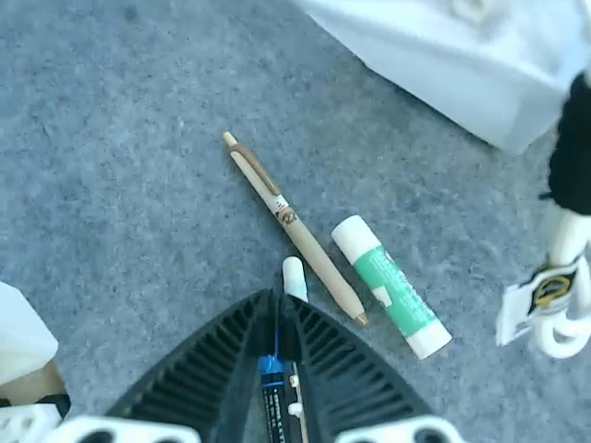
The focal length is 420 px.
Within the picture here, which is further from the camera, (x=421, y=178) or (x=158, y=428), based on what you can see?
(x=421, y=178)

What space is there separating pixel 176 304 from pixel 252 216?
64 mm

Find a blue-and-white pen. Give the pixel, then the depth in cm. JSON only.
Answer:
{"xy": [271, 377], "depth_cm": 20.0}

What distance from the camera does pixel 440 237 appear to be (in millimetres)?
243

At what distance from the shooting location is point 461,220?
24.8cm

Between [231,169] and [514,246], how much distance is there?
6.87 inches

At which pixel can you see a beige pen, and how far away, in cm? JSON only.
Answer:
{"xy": [291, 226], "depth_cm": 23.2}

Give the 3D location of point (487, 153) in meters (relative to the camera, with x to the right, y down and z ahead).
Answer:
(0.117, -0.045, 0.272)

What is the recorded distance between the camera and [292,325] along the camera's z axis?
0.117 m

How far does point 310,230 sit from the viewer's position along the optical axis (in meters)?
0.241

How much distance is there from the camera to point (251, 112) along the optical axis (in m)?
0.275

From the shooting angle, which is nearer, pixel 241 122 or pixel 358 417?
pixel 358 417

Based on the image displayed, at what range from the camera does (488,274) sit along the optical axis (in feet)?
0.772

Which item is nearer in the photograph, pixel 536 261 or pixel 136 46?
pixel 536 261

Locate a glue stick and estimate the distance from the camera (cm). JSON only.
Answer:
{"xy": [392, 301], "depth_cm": 21.0}

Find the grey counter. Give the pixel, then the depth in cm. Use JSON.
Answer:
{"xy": [111, 137], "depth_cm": 25.9}

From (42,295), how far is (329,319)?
0.178 metres

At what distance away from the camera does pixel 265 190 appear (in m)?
0.240

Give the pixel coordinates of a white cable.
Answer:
(560,314)

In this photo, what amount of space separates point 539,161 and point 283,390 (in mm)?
216

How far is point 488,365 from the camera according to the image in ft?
0.703

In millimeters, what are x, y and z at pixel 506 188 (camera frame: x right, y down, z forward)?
(125, -21, 261)
